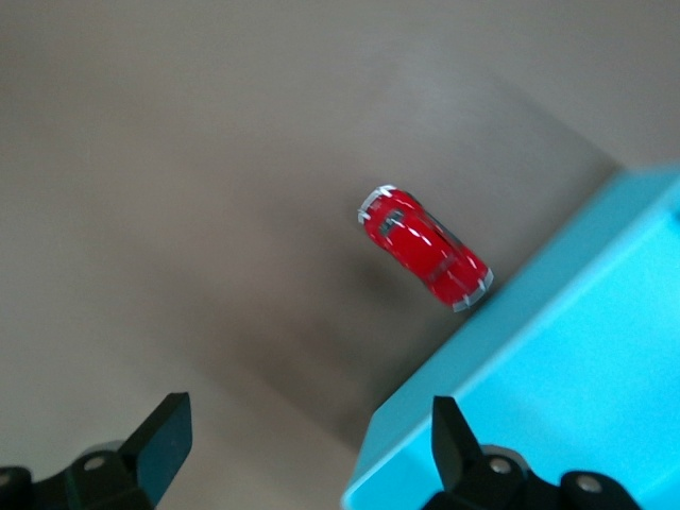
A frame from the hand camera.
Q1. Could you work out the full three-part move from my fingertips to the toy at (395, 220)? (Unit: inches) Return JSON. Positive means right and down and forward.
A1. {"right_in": 2.1, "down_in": -2.7, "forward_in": 6.1}

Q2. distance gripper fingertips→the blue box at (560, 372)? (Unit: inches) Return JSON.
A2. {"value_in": 10.7}

